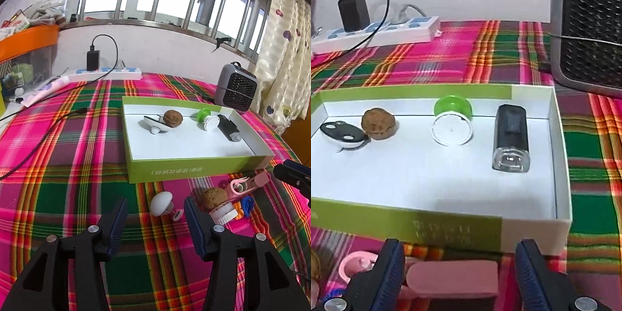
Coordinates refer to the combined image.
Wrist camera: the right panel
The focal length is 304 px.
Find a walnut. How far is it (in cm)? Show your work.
Position in the image: (381, 123)
Endpoints: (370, 108), (387, 138)
Size in the image = sqrt((387 - 370)^2 + (138 - 108)^2) = 34 px
Actual size: about 3.1 cm
Depth = focal length * actual size / size in the image = 304 * 3.1 / 34 = 27.7 cm
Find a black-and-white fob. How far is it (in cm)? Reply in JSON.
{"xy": [344, 133], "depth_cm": 25.7}
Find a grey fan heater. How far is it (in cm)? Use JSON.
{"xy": [605, 37], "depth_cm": 25.1}
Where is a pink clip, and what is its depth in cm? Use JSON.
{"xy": [452, 279], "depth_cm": 14.8}
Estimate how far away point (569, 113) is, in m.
0.279
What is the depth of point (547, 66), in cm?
35.2
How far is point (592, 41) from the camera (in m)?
0.259
